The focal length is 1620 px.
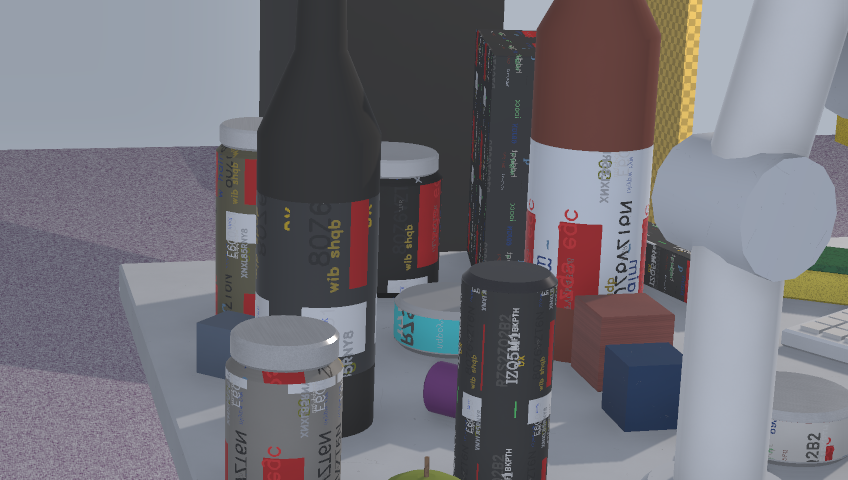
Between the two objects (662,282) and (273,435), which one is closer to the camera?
(273,435)

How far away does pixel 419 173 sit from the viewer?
4.210 feet

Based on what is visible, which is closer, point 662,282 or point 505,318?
point 505,318

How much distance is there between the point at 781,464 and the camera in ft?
3.228

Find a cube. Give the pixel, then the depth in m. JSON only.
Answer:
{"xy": [642, 385], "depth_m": 1.026}

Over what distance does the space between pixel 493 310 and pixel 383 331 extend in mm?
355

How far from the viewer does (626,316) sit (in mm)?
1094

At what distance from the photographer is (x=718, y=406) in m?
0.828

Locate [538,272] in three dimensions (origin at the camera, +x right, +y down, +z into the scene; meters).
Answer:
(0.063, 0.018, 0.890)

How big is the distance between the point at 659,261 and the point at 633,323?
0.849 feet

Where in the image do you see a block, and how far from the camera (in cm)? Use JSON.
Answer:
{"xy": [614, 328], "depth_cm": 109.3}

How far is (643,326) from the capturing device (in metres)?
1.099

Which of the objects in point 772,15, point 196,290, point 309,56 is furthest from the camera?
point 196,290

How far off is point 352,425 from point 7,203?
3.732 meters

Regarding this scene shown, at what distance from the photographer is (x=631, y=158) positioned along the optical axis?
1.130 metres

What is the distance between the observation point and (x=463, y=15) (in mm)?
2974

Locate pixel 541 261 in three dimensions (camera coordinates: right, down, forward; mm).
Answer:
(84, 15, 1157)

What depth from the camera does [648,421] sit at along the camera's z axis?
3.390ft

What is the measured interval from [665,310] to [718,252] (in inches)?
12.05
